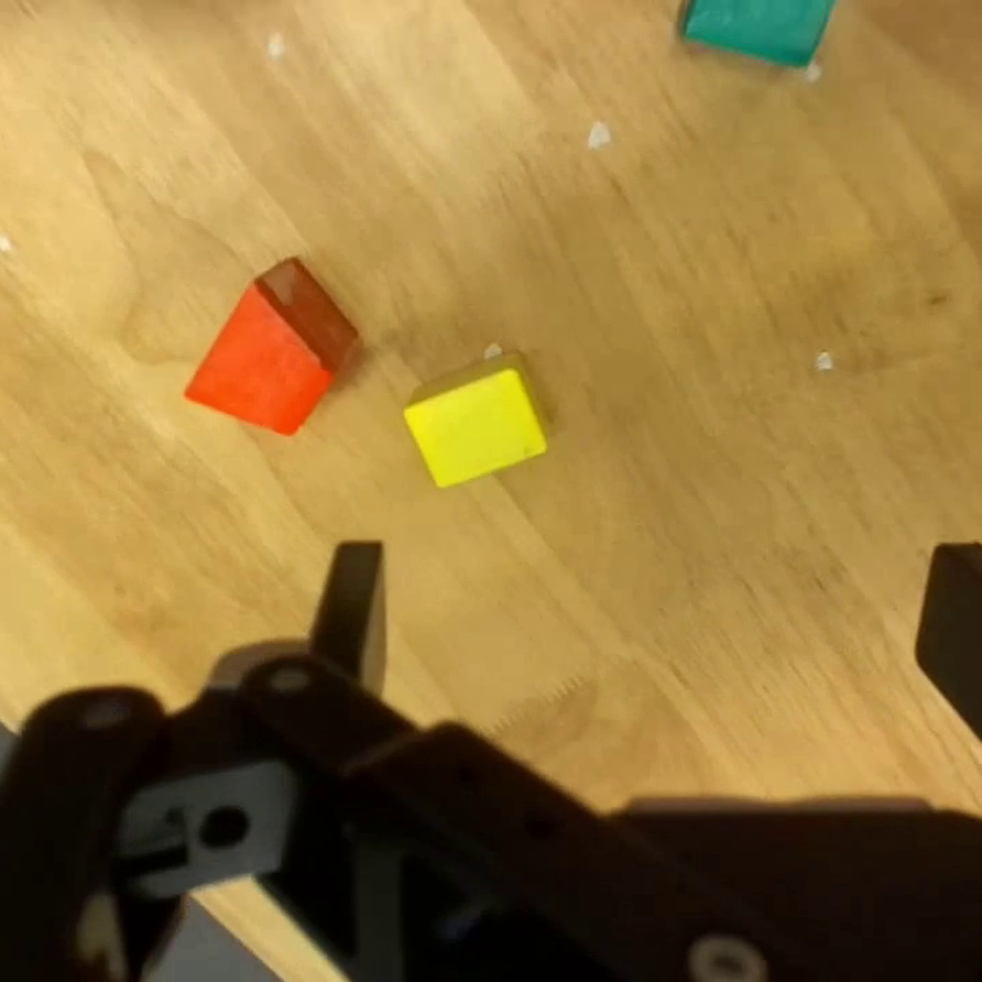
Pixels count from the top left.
The boxy red block: how wide? (in cm) A rough figure will do. -> 3 centimeters
I want to know how far the boxy red block is from the camera. (in cm) A rough figure will do. -> 27 centimeters
Whats the length of the boxy red block
(in cm) A rough figure will do. -> 5 centimeters
